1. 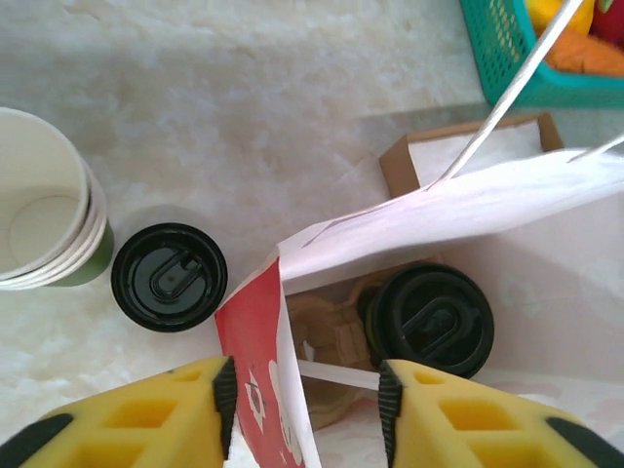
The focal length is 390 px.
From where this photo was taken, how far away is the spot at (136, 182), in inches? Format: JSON {"estimate_in": 14.0}
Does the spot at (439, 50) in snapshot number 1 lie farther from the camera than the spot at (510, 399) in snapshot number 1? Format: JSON {"estimate": true}
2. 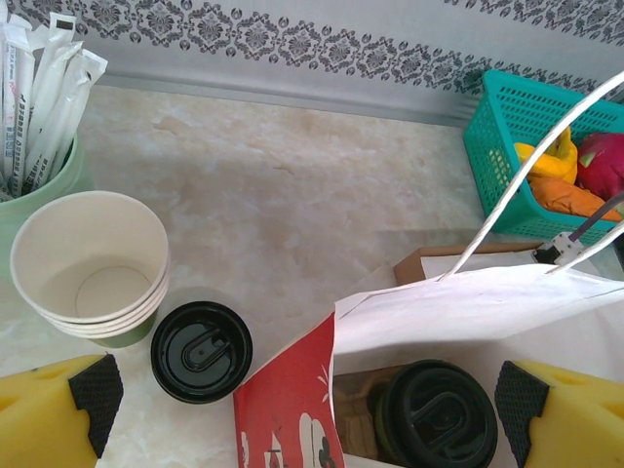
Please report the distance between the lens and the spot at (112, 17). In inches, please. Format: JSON {"estimate_in": 17.8}
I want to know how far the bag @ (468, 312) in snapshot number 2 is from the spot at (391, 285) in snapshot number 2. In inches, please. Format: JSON {"estimate_in": 8.8}
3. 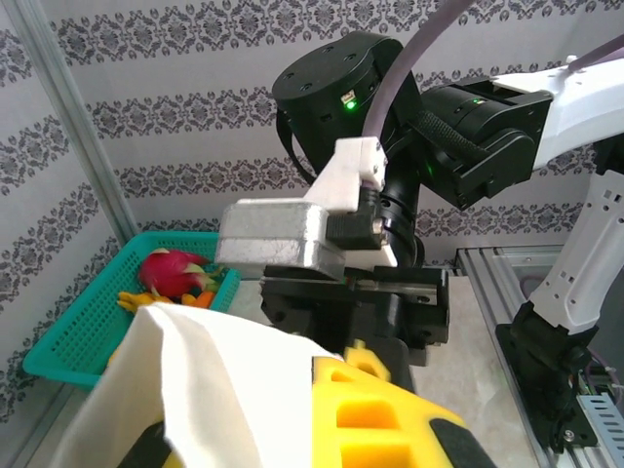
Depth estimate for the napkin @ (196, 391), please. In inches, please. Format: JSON {"estimate_in": 2.5}
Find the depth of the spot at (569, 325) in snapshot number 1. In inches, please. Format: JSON {"estimate_in": 10.0}
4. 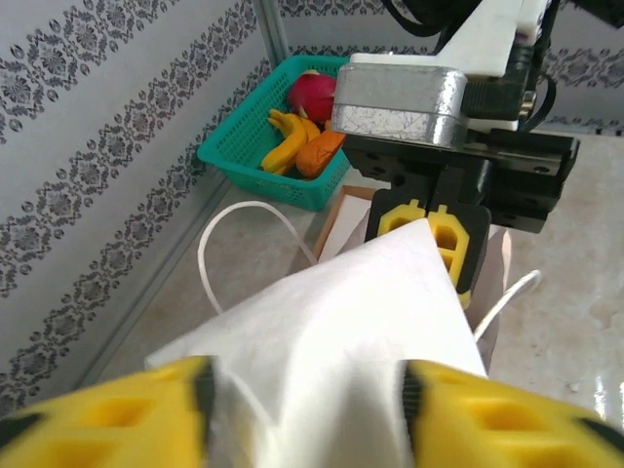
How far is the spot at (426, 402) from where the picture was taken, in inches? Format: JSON {"estimate_in": 3.0}
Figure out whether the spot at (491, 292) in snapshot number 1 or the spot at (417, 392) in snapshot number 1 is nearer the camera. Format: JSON {"estimate": "spot at (417, 392) in snapshot number 1"}
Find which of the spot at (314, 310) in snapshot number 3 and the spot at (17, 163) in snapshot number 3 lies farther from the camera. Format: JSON {"estimate": "spot at (17, 163) in snapshot number 3"}
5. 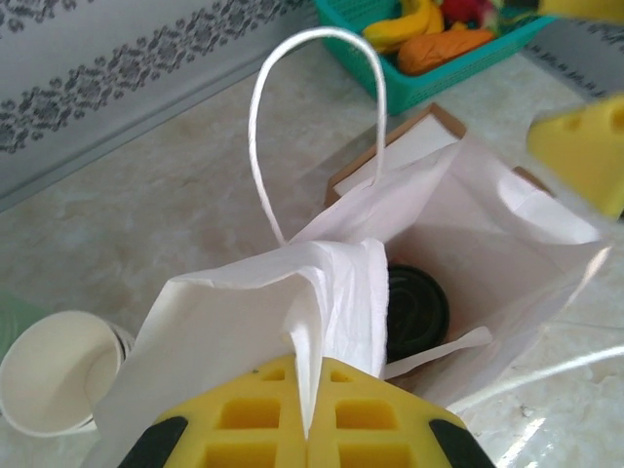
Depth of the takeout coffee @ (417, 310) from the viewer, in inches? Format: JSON {"estimate_in": 13.3}
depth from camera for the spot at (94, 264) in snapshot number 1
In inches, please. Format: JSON {"estimate_in": 10.9}
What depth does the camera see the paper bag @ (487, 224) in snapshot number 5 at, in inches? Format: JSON {"estimate_in": 11.4}
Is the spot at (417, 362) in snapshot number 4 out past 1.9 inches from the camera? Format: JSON {"estimate": true}
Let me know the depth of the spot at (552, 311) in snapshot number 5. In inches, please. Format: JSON {"estimate_in": 8.8}
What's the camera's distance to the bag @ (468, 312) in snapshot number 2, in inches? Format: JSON {"estimate_in": 10.0}
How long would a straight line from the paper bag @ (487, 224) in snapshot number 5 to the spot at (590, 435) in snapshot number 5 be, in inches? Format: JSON {"estimate_in": 12.3}
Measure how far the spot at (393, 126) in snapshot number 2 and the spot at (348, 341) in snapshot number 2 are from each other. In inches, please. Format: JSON {"estimate_in": 17.5}
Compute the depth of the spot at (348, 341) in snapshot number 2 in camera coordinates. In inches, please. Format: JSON {"estimate_in": 10.4}
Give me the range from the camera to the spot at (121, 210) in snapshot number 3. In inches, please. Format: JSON {"estimate_in": 32.4}
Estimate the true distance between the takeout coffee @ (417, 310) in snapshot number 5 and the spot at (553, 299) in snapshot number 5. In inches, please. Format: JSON {"estimate_in": 4.5}
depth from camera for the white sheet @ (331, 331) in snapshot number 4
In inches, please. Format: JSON {"estimate_in": 3.9}
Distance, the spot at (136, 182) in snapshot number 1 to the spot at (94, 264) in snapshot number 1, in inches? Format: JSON {"estimate_in": 4.2}
